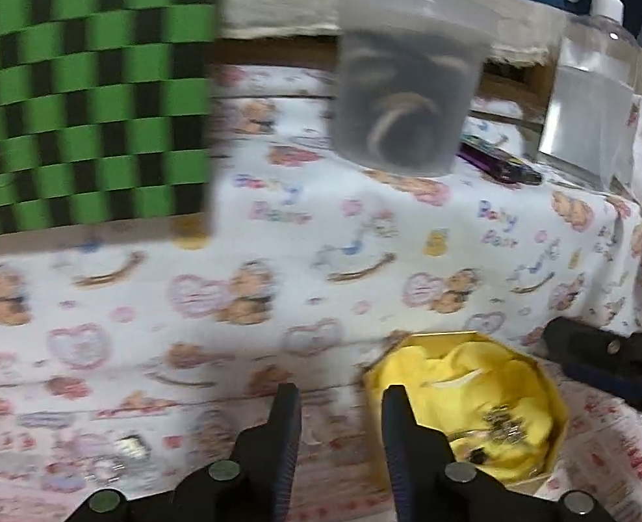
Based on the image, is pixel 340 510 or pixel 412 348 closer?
pixel 340 510

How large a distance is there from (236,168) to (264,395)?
143mm

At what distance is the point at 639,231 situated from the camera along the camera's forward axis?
264 millimetres

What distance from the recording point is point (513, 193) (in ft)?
0.726

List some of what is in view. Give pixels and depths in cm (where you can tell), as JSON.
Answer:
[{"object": "green checkered box", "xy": [41, 106], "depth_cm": 10.7}, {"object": "gold hexagonal box", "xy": [552, 445], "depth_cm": 17.9}, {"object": "spray bottle", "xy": [593, 80], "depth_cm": 24.1}, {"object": "clear plastic cup", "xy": [405, 86]}]

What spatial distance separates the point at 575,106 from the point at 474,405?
246 millimetres

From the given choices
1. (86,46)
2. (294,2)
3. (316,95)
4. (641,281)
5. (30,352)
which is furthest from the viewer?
(641,281)

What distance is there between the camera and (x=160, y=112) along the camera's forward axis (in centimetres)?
12.4

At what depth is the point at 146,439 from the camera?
20.5cm

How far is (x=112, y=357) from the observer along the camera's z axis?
19.2 cm

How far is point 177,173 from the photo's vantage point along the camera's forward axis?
5.45 inches

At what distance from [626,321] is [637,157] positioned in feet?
0.606

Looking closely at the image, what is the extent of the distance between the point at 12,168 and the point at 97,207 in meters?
0.040

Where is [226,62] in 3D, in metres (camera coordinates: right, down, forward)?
(-0.064, -0.135, 0.241)

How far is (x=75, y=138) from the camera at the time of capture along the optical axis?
4.66 inches

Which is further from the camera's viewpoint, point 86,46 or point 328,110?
point 328,110

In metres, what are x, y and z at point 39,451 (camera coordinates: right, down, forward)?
(-0.174, 0.111, 0.177)

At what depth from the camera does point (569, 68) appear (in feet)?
0.799
